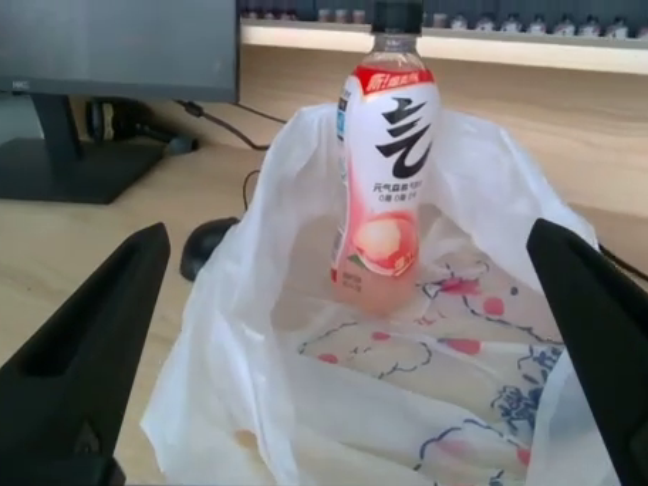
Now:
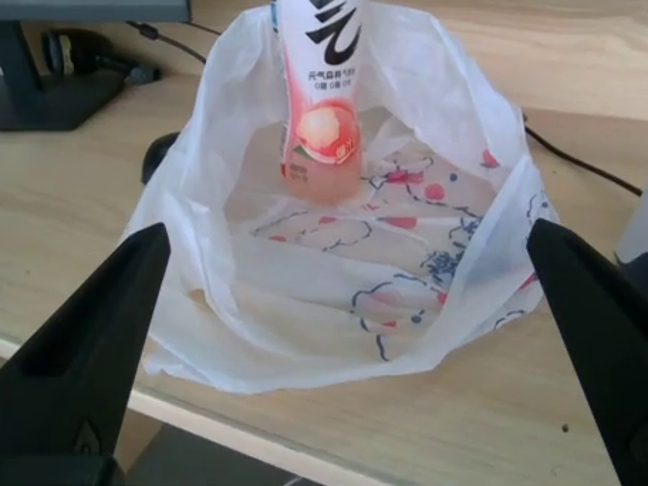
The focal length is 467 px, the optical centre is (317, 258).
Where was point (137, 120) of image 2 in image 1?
[174, 196]
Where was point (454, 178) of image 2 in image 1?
[514, 292]
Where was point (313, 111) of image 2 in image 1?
[374, 222]
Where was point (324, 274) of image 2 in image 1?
[384, 412]
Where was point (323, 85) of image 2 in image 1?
[387, 198]
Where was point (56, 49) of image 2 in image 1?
[98, 115]
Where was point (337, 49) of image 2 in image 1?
[407, 163]
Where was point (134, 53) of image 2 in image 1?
[174, 122]
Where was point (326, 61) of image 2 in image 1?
[393, 175]
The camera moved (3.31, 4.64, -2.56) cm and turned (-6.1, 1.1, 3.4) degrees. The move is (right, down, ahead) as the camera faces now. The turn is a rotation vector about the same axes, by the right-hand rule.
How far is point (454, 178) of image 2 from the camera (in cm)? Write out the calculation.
In image 1: (514, 292)
Lens distortion: small
With the camera's turn undone = (514, 292) rotated by (6.1, -1.1, -3.4) degrees = (504, 231)
Shift in y = 231 - 178 = 53 px
Pixels from centre = 231 - 258 = -27 px
Depth = (focal length * move down - pixels from centre * move ahead) / shift = (467 * 4.64 - (-27) * (-2.56)) / 53 = (2166.88 - 69.12) / 53 = 2097.76 / 53 = 39.6 cm
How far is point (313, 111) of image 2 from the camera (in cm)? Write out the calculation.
In image 1: (374, 222)
Lens distortion: small
With the camera's turn undone = (374, 222) rotated by (6.1, -1.1, -3.4) degrees = (362, 168)
Shift in y = 168 - 111 = 57 px
Pixels from centre = 168 - 258 = -90 px
Depth = (focal length * move down - pixels from centre * move ahead) / shift = (467 * 4.64 - (-90) * (-2.56)) / 57 = (2166.88 - 230.4) / 57 = 1936.48 / 57 = 34.0 cm
